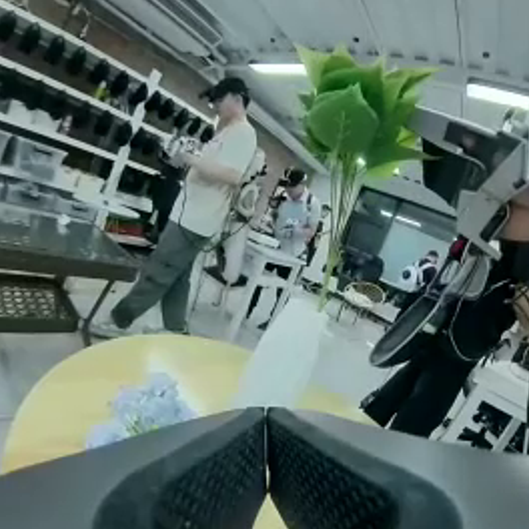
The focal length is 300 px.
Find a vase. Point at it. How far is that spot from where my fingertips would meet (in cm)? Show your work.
Where the fingertips would meet: at (280, 399), depth ≈ 11.0 cm
Vase: at (285, 351), depth ≈ 31.6 cm
Forward = object depth - fingertip depth = 31.6 - 11.0 = 20.6 cm
Right of the fingertips ≈ 2.0 cm
Down from the fingertips ≈ 4.5 cm
Distance = √(forward² + right² + down²) = √(20.6² + 2.0² + 4.5²) = 21.2 cm
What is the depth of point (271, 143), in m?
5.167
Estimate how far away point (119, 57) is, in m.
2.879
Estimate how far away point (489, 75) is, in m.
1.927
